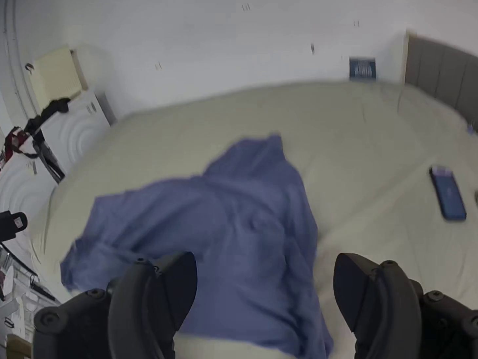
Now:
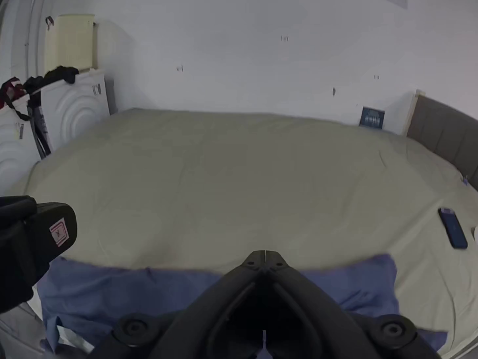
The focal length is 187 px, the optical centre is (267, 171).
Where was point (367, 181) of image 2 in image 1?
[336, 143]
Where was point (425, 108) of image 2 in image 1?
[418, 48]
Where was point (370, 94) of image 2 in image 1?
[354, 43]
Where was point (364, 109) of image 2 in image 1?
[351, 60]
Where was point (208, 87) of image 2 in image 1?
[188, 76]
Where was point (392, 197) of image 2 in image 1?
[364, 159]
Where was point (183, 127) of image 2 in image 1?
[166, 123]
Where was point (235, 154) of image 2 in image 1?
[204, 139]
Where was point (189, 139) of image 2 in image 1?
[168, 134]
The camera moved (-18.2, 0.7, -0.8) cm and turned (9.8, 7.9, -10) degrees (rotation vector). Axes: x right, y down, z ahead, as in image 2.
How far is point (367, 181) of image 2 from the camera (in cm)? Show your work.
Match in image 1: (336, 143)
Lens distortion: too large to triangulate
Depth ≈ 51.6 cm
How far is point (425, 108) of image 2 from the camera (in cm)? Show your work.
Match in image 1: (418, 48)
Lens distortion: too large to triangulate
Depth ≈ 84.0 cm
